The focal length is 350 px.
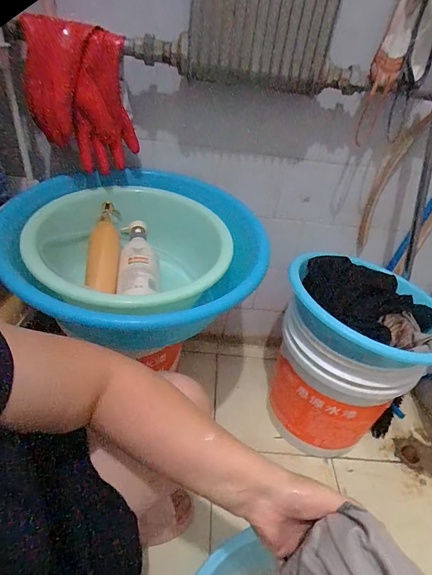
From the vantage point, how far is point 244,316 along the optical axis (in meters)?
1.070

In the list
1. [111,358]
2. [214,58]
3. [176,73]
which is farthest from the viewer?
[176,73]

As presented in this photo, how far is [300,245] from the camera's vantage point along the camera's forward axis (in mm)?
947

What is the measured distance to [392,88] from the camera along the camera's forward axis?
24.91 inches

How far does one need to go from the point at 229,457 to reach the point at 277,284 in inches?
28.13

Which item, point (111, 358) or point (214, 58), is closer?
point (111, 358)

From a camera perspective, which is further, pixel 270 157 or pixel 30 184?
pixel 270 157

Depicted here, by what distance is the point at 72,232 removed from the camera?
2.307 feet

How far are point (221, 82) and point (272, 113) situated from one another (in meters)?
0.129

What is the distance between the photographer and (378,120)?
2.253 ft

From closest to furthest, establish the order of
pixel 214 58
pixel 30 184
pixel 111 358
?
1. pixel 111 358
2. pixel 214 58
3. pixel 30 184

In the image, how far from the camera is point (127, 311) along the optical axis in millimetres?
511

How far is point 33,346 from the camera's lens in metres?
0.336

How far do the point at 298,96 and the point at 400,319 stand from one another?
18.85 inches

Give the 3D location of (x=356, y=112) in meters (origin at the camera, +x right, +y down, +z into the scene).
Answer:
(0.284, -0.354, 0.704)

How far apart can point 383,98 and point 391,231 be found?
354 millimetres

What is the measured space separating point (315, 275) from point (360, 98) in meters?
0.361

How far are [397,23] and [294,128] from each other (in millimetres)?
232

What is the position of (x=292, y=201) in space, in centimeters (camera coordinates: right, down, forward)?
(18.6, -20.9, 84.7)

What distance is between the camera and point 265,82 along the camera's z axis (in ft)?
2.128

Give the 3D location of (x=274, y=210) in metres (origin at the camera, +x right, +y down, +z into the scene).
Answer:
(0.147, -0.193, 0.868)

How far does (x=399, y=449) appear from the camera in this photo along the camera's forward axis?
2.996ft

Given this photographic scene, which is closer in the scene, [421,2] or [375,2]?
[421,2]
